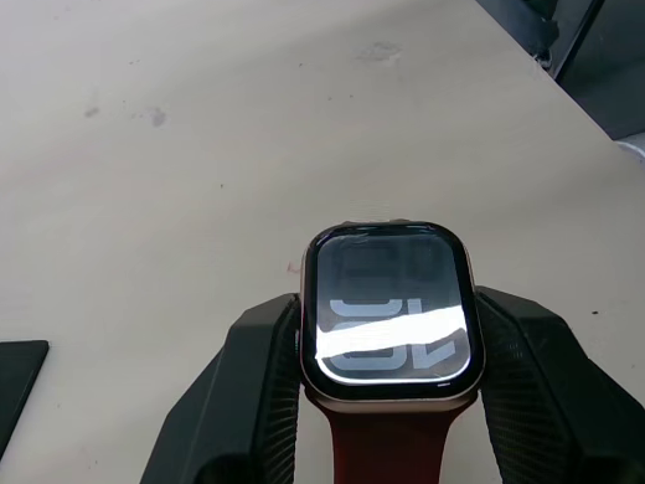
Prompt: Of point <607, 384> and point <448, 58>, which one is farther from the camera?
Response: point <448, 58>

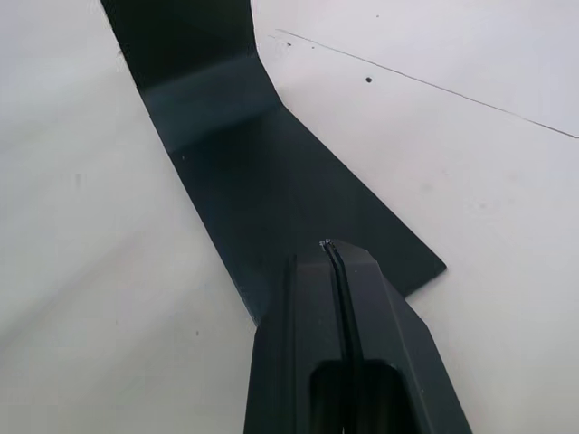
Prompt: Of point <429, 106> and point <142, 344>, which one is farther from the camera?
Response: point <429, 106>

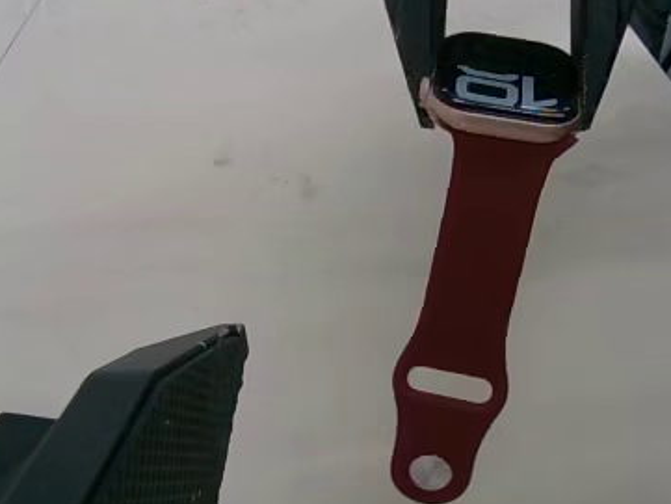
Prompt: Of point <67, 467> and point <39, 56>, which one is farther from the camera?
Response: point <39, 56>

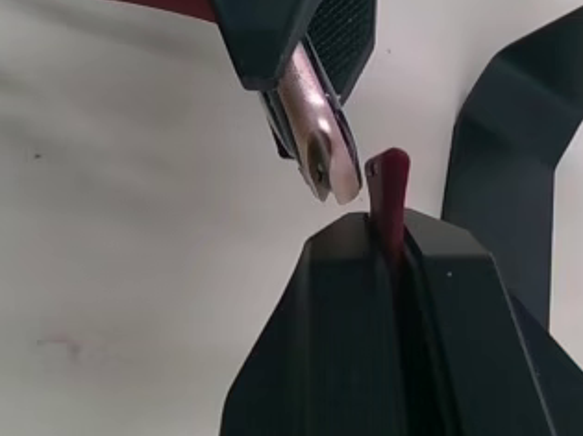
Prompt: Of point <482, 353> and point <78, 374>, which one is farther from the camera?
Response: point <78, 374>

